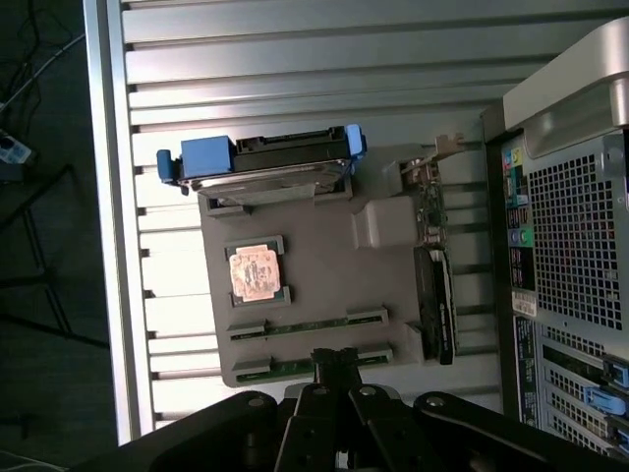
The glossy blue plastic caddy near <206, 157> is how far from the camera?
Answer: 212 millimeters
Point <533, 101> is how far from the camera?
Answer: 277 millimeters
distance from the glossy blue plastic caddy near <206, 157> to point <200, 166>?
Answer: 6 millimeters
